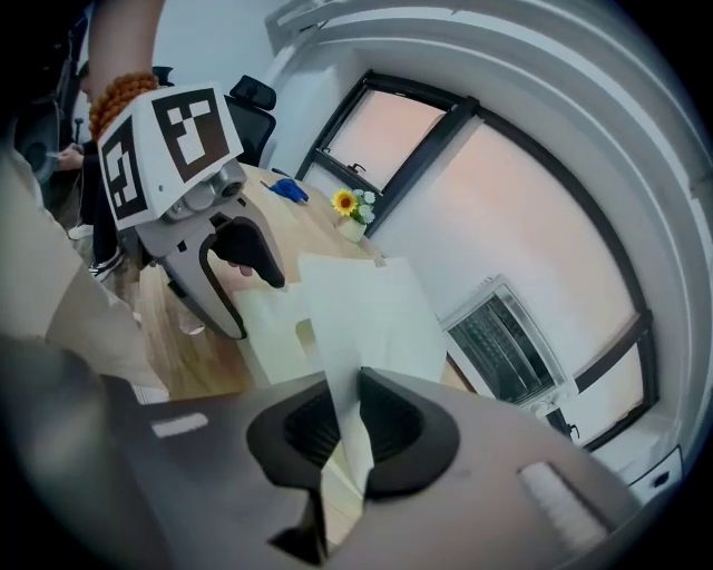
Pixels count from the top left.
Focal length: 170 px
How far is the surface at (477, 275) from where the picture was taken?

approx. 32.5 inches

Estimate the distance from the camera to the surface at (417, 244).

approx. 38.9 inches

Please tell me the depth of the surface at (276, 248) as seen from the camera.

approx. 7.5 inches

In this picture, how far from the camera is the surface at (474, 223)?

approx. 31.2 inches

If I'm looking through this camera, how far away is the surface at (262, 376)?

approx. 6.5 inches

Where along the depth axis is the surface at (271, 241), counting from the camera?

approx. 7.0 inches

